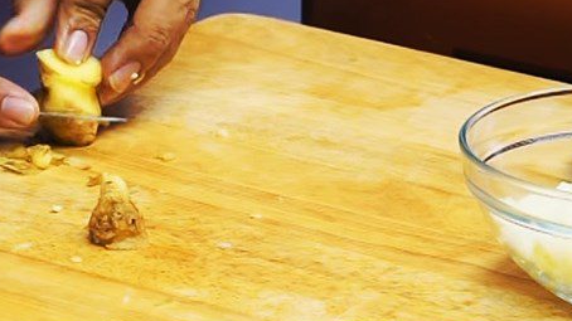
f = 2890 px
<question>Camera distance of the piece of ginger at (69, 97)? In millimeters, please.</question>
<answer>Roughly 1645 mm.</answer>
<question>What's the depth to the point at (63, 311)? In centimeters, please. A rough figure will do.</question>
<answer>The depth is 143 cm.</answer>
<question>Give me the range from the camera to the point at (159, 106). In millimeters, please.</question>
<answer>Maybe 1682 mm.</answer>
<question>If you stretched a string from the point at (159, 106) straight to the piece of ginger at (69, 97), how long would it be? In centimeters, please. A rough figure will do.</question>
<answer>roughly 6 cm</answer>
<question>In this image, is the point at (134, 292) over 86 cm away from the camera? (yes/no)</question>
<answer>yes</answer>
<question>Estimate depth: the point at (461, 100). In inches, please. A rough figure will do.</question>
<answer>That's 66 in.</answer>
